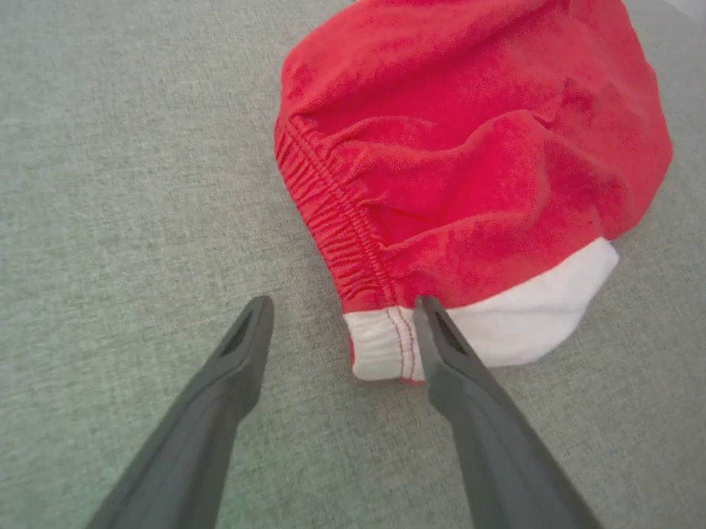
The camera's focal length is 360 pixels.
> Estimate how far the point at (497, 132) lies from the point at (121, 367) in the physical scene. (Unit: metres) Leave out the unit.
0.154
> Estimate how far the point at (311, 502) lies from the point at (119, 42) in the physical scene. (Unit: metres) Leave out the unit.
0.211
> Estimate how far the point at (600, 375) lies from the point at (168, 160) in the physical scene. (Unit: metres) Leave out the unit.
0.192
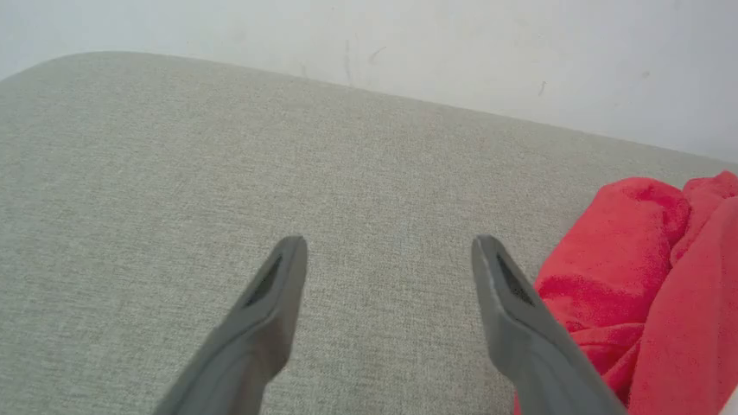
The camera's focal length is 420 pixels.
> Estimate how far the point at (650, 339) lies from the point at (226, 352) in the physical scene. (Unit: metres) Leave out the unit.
0.151
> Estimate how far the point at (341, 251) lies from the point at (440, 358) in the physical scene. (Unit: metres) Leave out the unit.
0.078
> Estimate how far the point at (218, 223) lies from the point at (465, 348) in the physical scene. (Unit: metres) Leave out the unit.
0.147
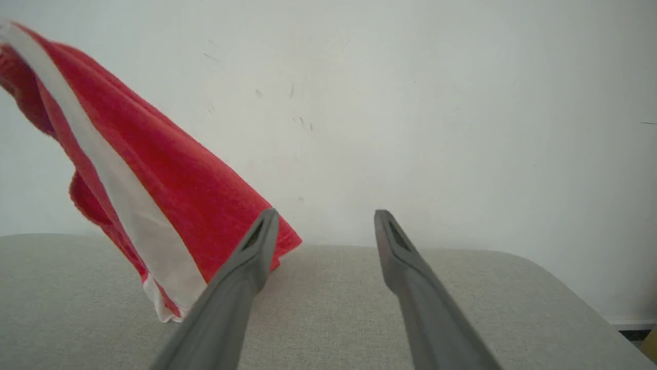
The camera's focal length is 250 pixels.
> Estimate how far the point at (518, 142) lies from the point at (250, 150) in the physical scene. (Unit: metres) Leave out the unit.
0.511
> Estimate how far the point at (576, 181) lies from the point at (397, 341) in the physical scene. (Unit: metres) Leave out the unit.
0.493
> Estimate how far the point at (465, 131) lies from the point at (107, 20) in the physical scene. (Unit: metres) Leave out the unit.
0.693
